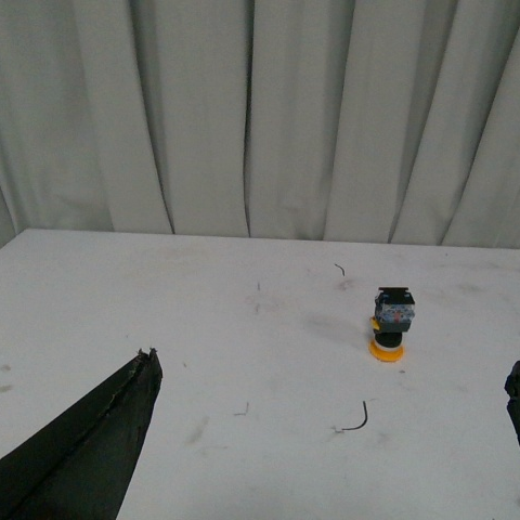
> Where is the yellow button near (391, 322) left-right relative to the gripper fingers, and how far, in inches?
Roughly 3.8 inches to the right.
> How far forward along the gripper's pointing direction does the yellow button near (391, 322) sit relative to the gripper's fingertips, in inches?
11.0 inches.
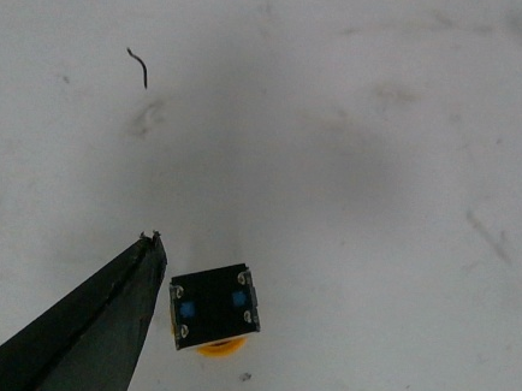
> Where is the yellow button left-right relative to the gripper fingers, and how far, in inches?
Roughly 1.9 inches to the left.
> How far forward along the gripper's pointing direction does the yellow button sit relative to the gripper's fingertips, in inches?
2.5 inches.
